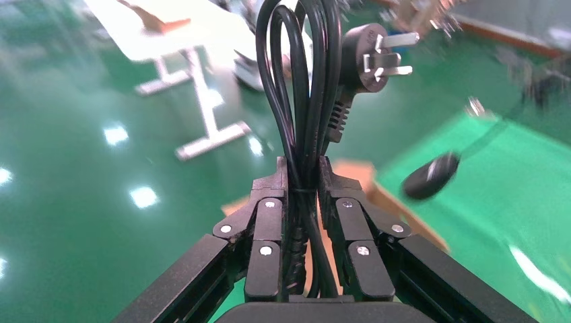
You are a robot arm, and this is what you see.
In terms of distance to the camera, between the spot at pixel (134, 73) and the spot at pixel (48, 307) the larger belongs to the spot at pixel (134, 73).
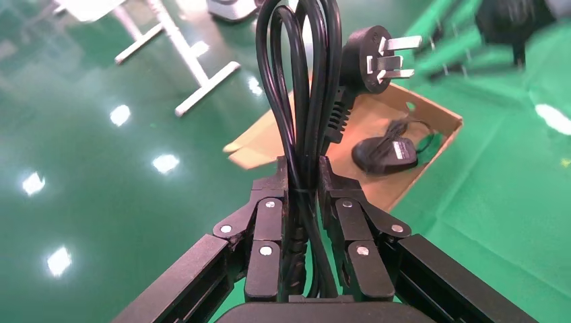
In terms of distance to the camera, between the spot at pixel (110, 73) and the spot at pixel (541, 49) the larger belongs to the spot at pixel (110, 73).
